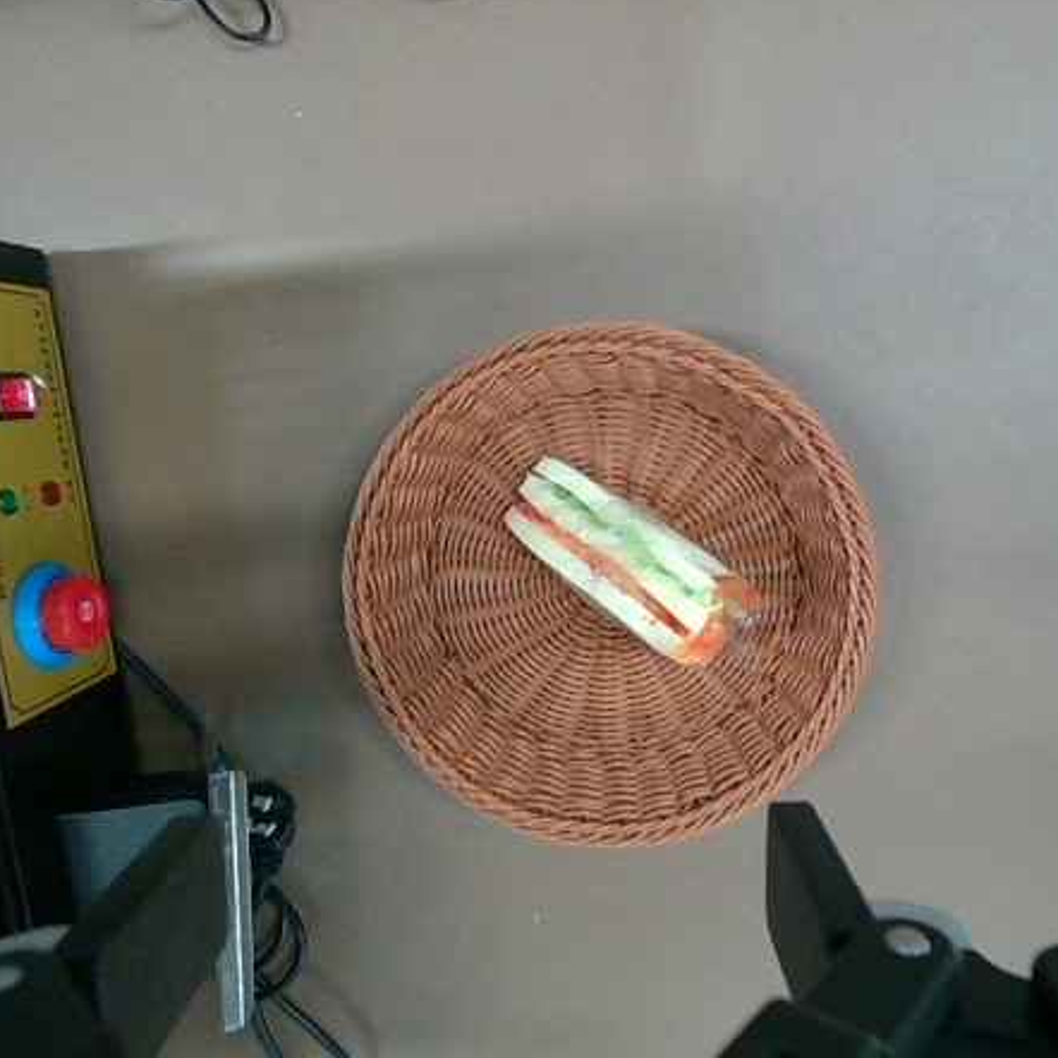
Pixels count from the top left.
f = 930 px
In this image, the depth of the round reddish-brown wicker basket at x=539, y=712 is roughly 22.3 in.
In reality, the round reddish-brown wicker basket at x=539, y=712 is 11.5 in wide.
